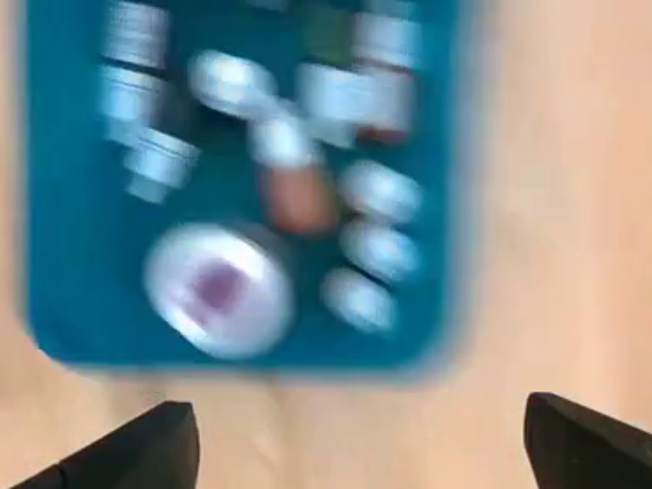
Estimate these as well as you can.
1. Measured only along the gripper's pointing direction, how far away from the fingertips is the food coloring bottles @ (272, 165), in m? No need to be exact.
approx. 0.13 m
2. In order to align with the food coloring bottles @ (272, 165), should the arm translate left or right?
left
